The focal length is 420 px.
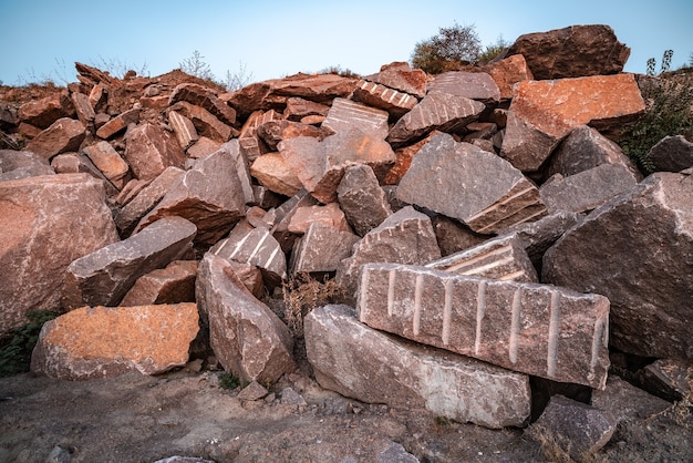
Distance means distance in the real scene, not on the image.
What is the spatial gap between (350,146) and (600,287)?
108 inches

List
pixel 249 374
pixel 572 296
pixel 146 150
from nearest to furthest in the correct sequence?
pixel 572 296 → pixel 249 374 → pixel 146 150

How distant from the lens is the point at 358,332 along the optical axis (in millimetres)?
2615

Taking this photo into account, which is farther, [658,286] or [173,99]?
[173,99]

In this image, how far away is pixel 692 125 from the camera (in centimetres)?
461

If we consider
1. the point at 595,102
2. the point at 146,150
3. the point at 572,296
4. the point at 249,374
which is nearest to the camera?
the point at 572,296

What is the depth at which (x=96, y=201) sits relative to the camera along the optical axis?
13.1 ft

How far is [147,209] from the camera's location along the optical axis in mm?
4410

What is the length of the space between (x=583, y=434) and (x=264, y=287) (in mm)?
2913

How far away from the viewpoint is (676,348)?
236cm

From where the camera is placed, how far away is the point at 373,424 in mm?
2396

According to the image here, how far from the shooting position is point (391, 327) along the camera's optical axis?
259cm

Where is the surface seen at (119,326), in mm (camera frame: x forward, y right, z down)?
(3076, -1658, 690)

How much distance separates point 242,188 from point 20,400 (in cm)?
284

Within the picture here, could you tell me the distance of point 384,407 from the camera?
2.58 meters

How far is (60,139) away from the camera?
5875mm

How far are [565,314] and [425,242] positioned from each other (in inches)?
57.3

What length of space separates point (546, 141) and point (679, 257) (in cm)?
258

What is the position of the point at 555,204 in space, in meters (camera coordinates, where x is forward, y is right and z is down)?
(3.76, 1.86, -0.24)

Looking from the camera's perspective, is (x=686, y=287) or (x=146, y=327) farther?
(x=146, y=327)

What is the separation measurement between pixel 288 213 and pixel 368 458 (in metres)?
3.02

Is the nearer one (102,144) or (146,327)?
(146,327)

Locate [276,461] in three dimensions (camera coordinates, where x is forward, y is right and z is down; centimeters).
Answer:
(210, -35, 114)
